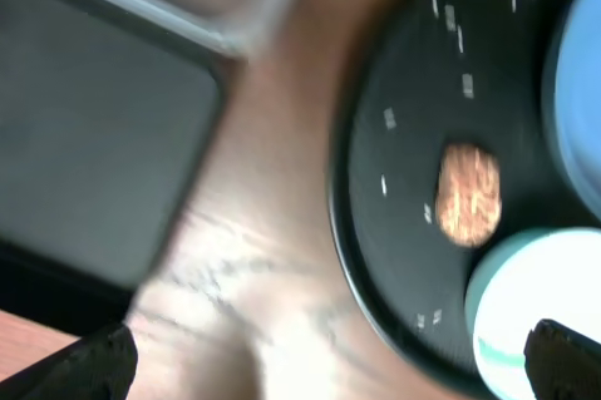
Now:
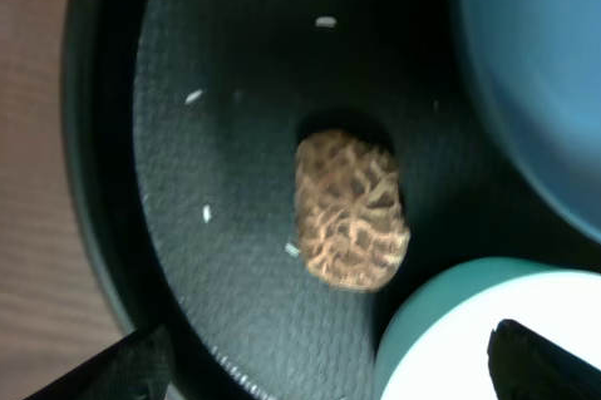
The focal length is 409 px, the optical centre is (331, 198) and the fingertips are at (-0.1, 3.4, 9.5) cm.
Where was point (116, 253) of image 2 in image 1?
[339, 213]
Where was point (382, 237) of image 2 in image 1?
[487, 214]
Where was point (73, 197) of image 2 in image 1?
[325, 174]
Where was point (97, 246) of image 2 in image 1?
[332, 206]
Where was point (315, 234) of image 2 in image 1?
[453, 207]
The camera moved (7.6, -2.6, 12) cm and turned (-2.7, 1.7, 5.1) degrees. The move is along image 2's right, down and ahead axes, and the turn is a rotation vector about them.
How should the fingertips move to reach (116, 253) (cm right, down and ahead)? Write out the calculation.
In image 1: (339, 213)
Lens distortion: small
With the camera's turn undone = (339, 213) rotated by (2.7, -1.7, -5.1) degrees = (327, 194)
Disparity in x = 327 - 116 = 211 px
Pixels from centre = 327 - 331 = -4 px
Depth = (focal length * move right - pixels from centre * move ahead) / disparity = (409 * 7.6 - (-4) * 12) / 211 = (3108.4 - (-48)) / 211 = 3156.4 / 211 = 15.0 cm
Right of the camera = (x - centre x) * depth / focal length = (116 - 331) * 15.0 / 409 = -7.9 cm
Down from the camera = (y - centre y) * depth / focal length = (253 - 198) * 15.0 / 409 = 2.0 cm
Offset = (right, down, depth) - fingertips = (-7.9, 2.0, 15.0) - (-0.1, 3.4, 9.5) = (-7.8, -1.4, 5.5) cm
If I closed now, would that point be between the fingertips? no
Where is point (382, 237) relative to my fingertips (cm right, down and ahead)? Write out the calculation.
In image 1: (487, 214)
Lens distortion: small
With the camera's turn undone = (487, 214) rotated by (2.7, -1.7, -5.1) degrees = (473, 181)
Disparity in x = 473 - 382 = 91 px
Pixels from centre = 473 - 331 = 142 px
Depth = (focal length * move right - pixels from centre * move ahead) / disparity = (409 * 7.6 - 142 * 12) / 91 = (3108.4 - 1704) / 91 = 1404.4 / 91 = 15.4 cm
Right of the camera = (x - centre x) * depth / focal length = (382 - 331) * 15.4 / 409 = 1.9 cm
Down from the camera = (y - centre y) * depth / focal length = (237 - 198) * 15.4 / 409 = 1.5 cm
Offset = (right, down, depth) - fingertips = (1.9, 1.5, 15.4) - (-0.1, 3.4, 9.5) = (2.0, -1.9, 5.9) cm
If I closed now, would that point be between the fingertips? no
